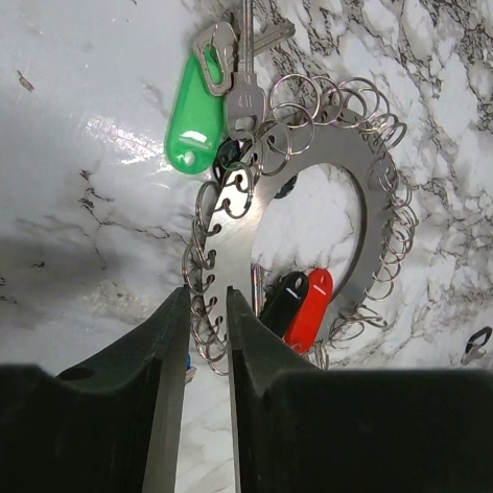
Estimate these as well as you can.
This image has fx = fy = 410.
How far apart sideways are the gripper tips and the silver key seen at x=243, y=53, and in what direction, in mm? Right 14 mm.
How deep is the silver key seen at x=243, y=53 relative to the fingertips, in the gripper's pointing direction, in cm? 7.8 cm.
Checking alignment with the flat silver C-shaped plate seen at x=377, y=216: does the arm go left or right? Right.
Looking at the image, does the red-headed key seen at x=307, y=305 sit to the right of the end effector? Yes.
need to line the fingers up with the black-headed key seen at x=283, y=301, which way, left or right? Right.
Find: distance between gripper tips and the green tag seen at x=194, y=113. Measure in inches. 2.8 in.
